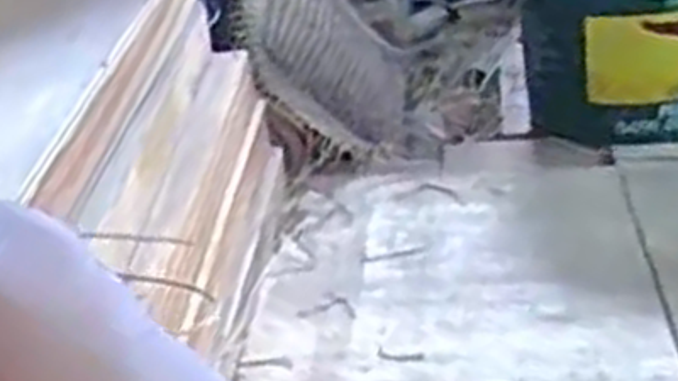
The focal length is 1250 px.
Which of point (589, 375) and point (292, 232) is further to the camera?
point (292, 232)

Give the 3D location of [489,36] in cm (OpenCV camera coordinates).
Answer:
(24.8, -25.6, 208.0)

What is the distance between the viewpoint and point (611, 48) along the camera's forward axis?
163.8 centimetres

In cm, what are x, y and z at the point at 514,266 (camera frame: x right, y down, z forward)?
(18.1, 7.8, 131.8)

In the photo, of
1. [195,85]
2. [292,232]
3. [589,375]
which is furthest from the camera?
[292,232]

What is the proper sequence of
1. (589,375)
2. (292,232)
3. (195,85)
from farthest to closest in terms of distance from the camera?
1. (292,232)
2. (195,85)
3. (589,375)

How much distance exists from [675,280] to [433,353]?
27.0cm

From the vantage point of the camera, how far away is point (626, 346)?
1155 millimetres

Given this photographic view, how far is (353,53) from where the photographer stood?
1770mm

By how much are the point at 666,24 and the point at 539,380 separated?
65.0 cm

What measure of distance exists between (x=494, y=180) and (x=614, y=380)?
41.6 centimetres

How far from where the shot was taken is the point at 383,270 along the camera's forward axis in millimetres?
1309

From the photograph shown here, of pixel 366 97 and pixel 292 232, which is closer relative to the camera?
pixel 292 232

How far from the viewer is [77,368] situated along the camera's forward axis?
350 mm

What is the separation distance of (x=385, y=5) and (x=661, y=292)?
39.22 inches

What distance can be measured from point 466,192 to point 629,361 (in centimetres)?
37.4

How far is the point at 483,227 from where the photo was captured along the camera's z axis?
139.7 cm

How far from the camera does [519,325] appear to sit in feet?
3.892

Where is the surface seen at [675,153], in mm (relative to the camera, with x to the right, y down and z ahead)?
(414, -47, 1572)

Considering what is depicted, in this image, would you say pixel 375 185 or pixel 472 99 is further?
pixel 472 99

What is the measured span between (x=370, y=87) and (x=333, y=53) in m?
0.073

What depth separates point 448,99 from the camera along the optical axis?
199.5cm

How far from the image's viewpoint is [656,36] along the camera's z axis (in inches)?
62.63
